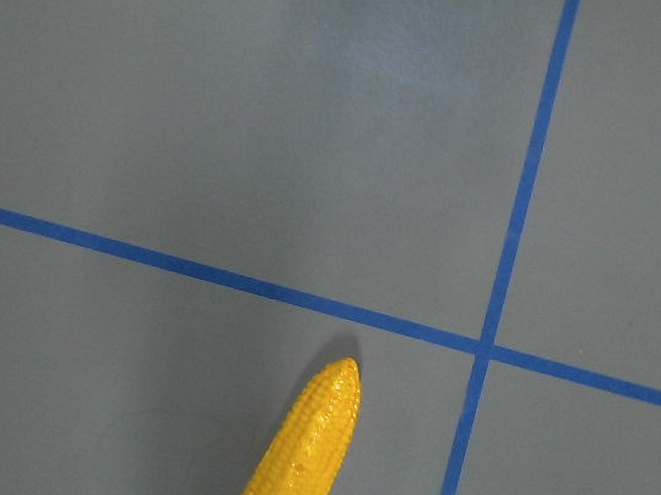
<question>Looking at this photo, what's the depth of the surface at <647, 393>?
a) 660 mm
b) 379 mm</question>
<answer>b</answer>
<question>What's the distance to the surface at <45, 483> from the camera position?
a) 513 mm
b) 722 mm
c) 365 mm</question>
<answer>c</answer>
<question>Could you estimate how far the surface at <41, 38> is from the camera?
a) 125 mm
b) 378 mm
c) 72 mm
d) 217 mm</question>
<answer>b</answer>
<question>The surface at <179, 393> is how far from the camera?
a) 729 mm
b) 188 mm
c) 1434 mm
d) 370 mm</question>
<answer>d</answer>
